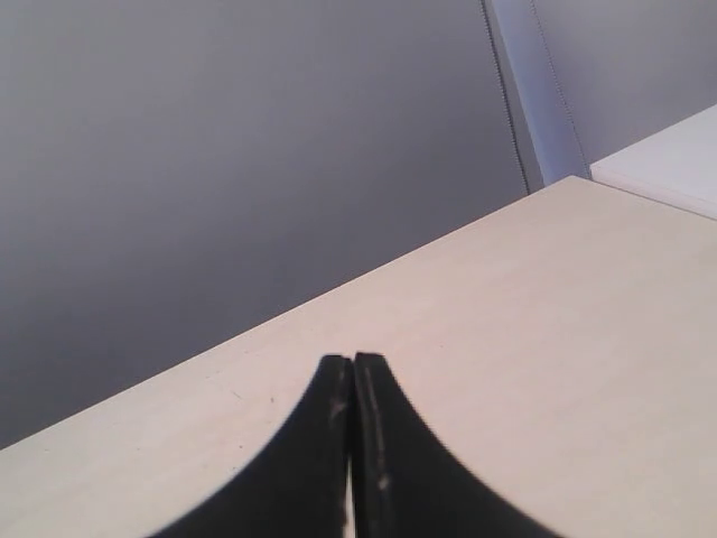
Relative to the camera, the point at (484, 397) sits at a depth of 426 millimetres.
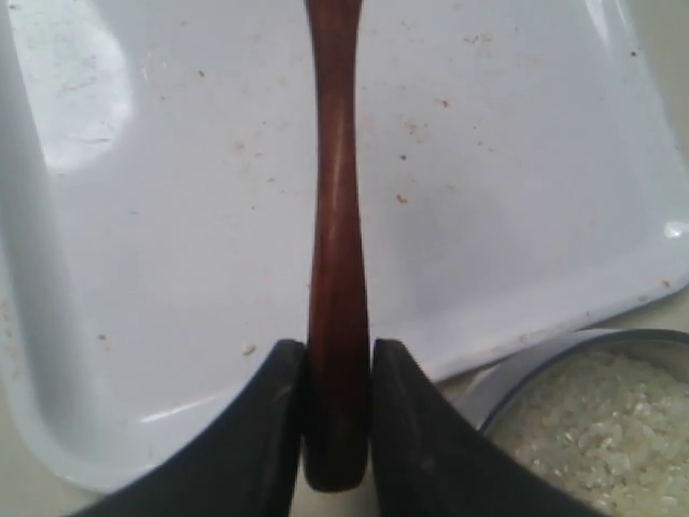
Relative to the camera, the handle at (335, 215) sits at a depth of 108 millimetres.
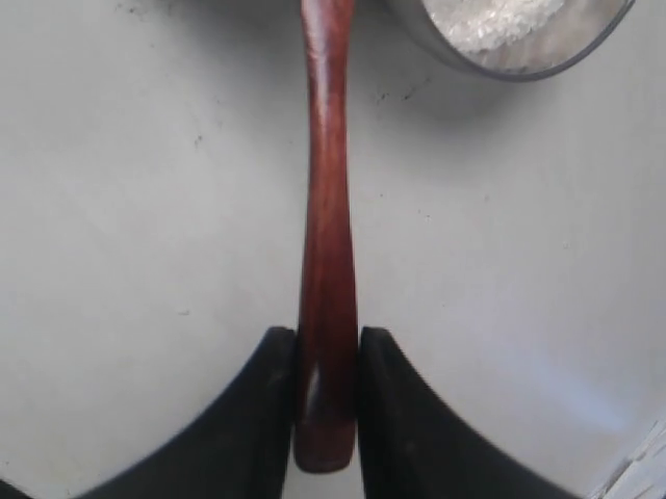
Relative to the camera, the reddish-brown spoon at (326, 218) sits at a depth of 108 millimetres.
